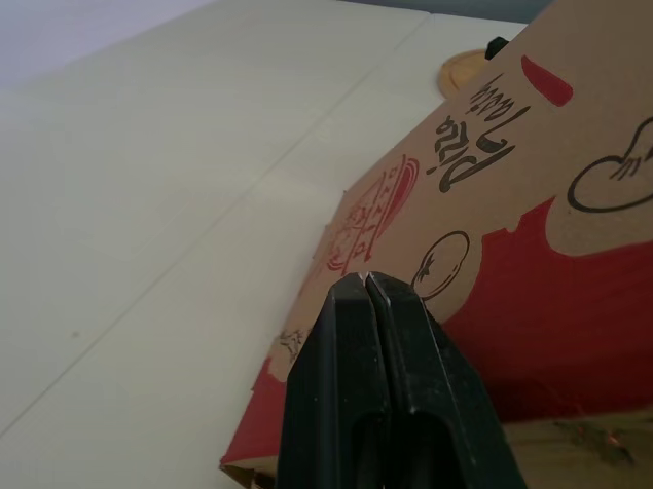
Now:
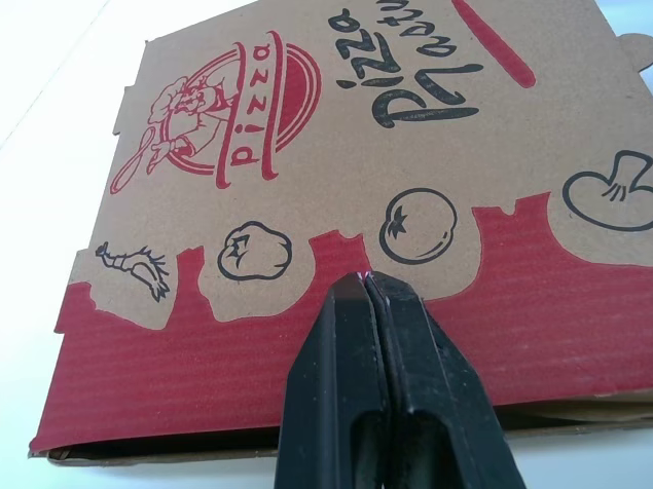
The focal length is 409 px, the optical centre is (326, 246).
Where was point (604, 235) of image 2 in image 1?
moved
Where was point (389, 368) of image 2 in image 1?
on the gripper
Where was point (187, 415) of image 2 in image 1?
out of view
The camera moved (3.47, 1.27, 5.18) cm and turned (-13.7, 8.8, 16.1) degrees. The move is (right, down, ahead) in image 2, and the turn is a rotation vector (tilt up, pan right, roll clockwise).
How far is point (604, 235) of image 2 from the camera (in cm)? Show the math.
In image 1: it moved, so can't triangulate
Depth by eye ≈ 9.4 cm
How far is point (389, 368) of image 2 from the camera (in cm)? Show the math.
In image 1: it moves with the camera, so can't triangulate
Depth by eye ≈ 6.5 cm
